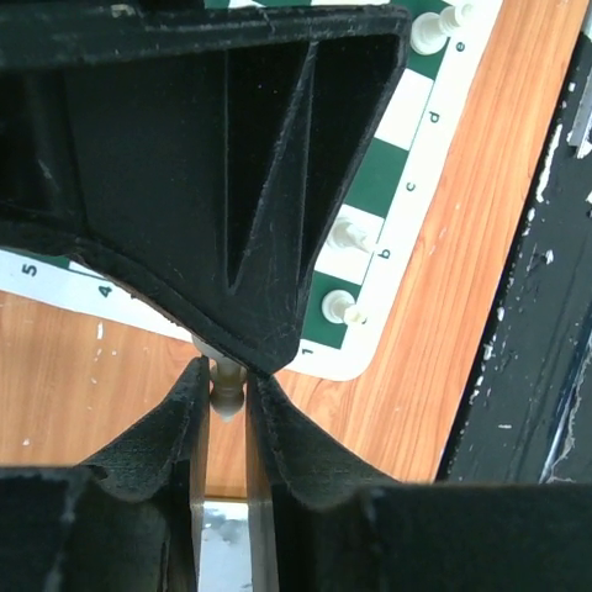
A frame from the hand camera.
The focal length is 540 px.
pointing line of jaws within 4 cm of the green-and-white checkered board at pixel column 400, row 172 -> No
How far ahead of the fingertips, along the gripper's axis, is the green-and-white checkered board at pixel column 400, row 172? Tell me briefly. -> Roughly 14.8 cm.
